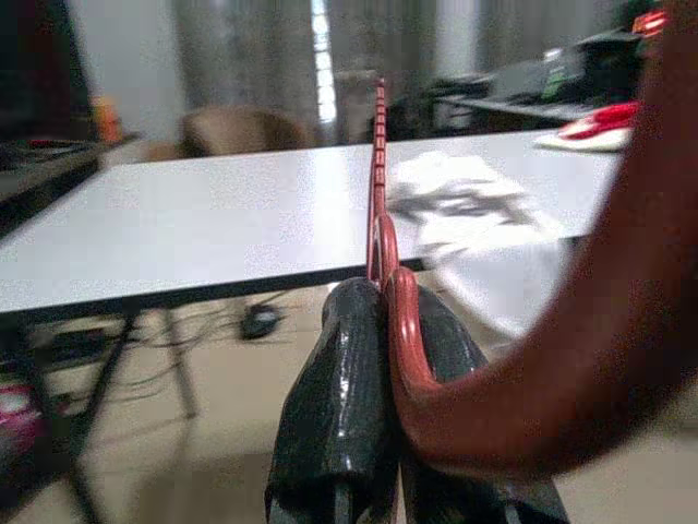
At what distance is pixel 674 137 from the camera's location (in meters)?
0.07

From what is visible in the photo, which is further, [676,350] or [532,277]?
[532,277]

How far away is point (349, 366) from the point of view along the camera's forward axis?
0.222 feet

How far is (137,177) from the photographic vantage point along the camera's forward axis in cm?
88.7

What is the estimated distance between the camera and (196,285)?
0.42 m

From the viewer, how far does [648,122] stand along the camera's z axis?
0.229ft

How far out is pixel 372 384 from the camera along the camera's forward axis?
6.8cm

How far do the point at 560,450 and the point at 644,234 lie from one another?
0.04 metres

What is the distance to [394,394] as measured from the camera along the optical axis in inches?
2.76

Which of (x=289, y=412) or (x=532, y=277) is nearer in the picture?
(x=289, y=412)

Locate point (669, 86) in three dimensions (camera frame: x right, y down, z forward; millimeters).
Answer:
(54, -30, 76)

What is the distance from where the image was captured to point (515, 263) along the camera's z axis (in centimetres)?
45.1

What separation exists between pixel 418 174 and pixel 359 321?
20.14 inches

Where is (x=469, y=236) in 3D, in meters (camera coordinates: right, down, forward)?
(0.123, -0.027, 0.466)

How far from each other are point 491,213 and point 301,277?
228 millimetres

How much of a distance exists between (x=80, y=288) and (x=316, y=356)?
448 mm

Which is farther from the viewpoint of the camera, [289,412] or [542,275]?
[542,275]

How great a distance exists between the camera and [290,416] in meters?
0.07

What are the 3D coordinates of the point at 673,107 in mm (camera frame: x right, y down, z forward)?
(54, -26, 75)

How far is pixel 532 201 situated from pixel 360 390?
0.59 meters

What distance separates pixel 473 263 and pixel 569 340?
394 mm
